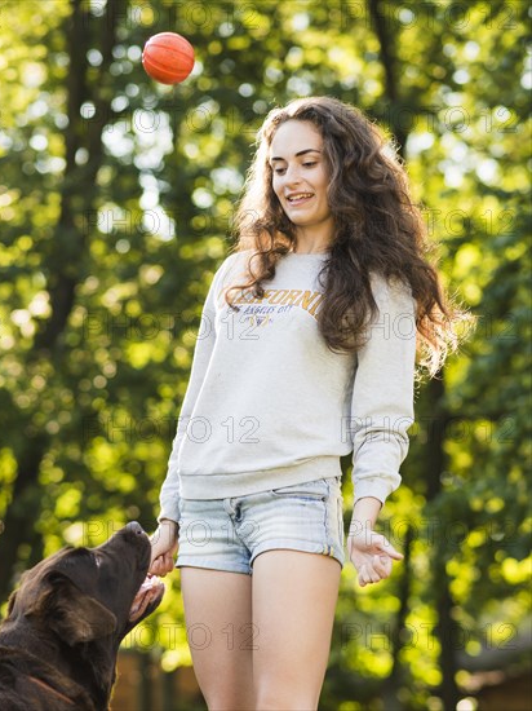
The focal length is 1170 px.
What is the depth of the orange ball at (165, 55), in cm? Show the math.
Edges: (141, 58), (195, 58)
Real size ≈ 22.1 cm
Size in pixels = 195 − 141 = 54 px
Depth = focal length × real size / size in pixels = 1170 × 22.1 / 54 = 478.8 cm
